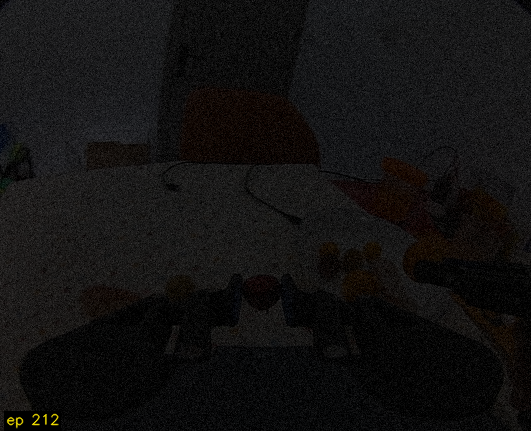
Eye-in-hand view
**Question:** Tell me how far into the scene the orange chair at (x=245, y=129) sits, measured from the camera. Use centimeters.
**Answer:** 67.5

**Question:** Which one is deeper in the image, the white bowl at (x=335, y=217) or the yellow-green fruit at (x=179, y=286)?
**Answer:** white bowl

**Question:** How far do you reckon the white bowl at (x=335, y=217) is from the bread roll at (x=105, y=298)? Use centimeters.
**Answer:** 29.3

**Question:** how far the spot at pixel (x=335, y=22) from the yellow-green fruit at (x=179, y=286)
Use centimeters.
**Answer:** 158.7

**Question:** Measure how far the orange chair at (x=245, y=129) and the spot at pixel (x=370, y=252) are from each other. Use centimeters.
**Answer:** 51.9

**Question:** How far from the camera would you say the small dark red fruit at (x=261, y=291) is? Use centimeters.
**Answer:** 13.1

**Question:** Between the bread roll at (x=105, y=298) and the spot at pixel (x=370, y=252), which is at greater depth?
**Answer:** spot at pixel (x=370, y=252)

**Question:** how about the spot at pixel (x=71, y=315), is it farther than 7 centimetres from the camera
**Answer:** Yes

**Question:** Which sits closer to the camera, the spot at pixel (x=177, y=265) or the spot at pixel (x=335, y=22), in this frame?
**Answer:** spot at pixel (x=177, y=265)

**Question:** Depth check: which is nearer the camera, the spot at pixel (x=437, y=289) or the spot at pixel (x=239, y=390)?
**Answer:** spot at pixel (x=239, y=390)

